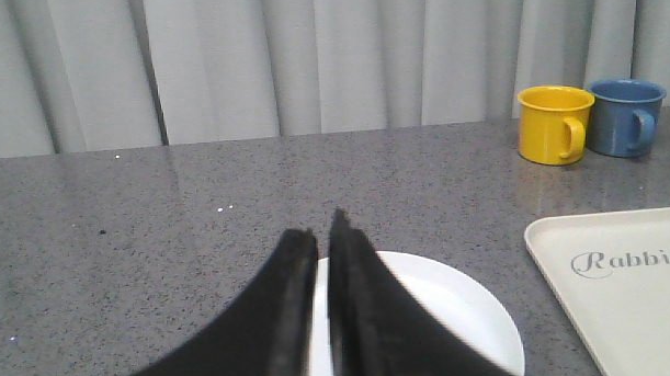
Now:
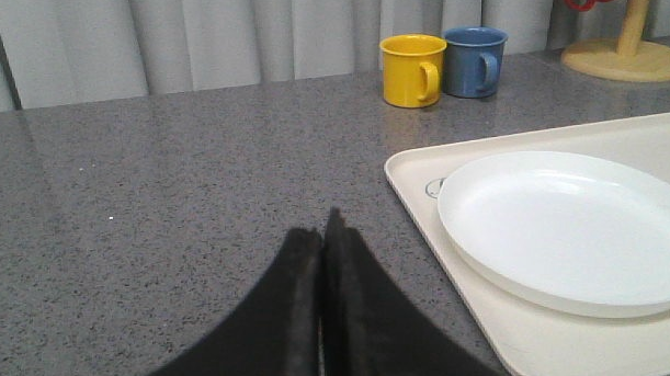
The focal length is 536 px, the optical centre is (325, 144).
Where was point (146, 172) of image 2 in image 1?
[278, 218]
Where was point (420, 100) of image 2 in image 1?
[562, 157]
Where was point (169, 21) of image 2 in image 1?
[304, 67]
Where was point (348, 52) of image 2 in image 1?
[479, 99]
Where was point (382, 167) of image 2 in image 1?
[520, 233]
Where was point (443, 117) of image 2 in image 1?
[588, 178]
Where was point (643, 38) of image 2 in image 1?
out of view
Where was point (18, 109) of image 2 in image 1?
[165, 144]
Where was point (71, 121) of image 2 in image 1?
[211, 159]
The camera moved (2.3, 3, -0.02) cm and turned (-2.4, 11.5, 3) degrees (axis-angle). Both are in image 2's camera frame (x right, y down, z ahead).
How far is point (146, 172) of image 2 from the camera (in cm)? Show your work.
Match in image 1: (278, 218)
Lens distortion: small
With the camera's turn undone = (278, 218) rotated by (2.4, -11.5, -3) degrees = (170, 203)
Parallax in y = 203 - 172 = 31 px
Pixels from centre = 203 - 144 = 59 px
Depth = (focal length * move down - pixels from centre * move ahead) / parallax = (536 * 3 - 59 * (-0.02)) / 31 = (1608 - (-1.18)) / 31 = 1609.18 / 31 = 51.9 cm
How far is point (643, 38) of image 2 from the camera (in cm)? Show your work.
Match in image 1: out of view, so can't triangulate
Depth: about 81.5 cm
